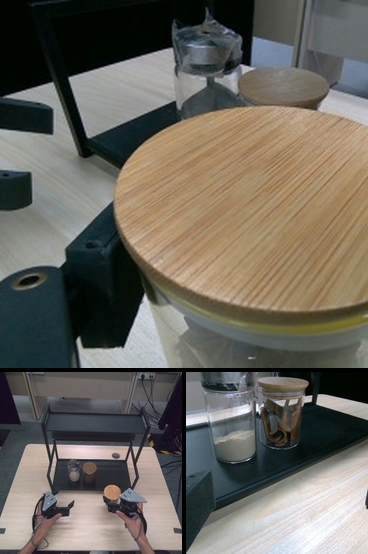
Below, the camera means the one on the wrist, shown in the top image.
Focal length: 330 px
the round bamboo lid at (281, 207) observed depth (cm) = 5.4
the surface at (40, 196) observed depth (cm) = 31.2
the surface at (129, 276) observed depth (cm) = 7.7
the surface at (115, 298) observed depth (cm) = 7.1
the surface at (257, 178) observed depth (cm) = 6.0
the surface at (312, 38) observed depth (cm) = 158.9
